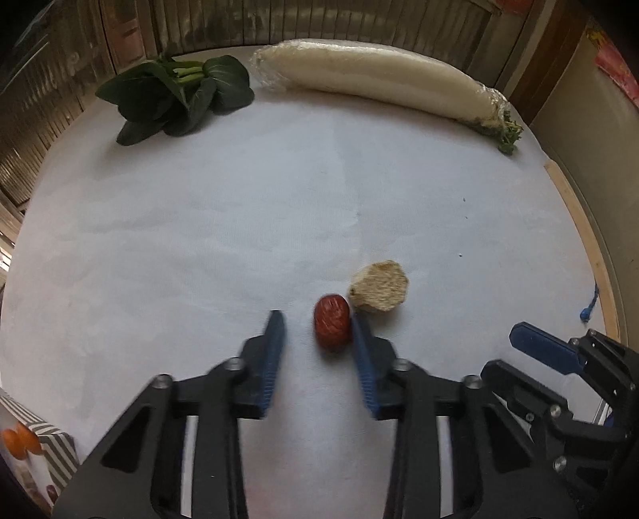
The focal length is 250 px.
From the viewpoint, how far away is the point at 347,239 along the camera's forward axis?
0.498 ft

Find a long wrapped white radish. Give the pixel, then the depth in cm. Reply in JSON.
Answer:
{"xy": [380, 84], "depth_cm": 20.0}

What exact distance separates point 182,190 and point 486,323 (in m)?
0.236

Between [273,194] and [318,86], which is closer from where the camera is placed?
[273,194]

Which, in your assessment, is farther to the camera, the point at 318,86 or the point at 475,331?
the point at 318,86

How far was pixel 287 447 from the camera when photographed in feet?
0.328

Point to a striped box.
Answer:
[52, 451]

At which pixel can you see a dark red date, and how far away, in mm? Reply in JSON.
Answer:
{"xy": [332, 328], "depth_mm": 116}

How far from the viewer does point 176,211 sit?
5.91 inches

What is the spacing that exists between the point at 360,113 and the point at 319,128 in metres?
0.053

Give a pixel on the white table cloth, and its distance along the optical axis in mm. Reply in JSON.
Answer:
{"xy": [240, 224], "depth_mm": 150}

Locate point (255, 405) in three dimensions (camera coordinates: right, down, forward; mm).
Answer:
(-19, 45, 65)

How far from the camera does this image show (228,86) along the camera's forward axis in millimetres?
190

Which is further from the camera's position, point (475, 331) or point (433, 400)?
point (475, 331)

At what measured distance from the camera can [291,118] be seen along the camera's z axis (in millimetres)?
199

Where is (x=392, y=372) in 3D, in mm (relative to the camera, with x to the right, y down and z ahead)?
(26, 38, 75)

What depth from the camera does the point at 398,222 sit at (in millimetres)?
162

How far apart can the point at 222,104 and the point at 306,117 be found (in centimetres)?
8.6

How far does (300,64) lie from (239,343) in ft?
0.815

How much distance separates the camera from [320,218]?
0.514ft

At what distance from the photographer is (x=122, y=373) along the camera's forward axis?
0.336 feet
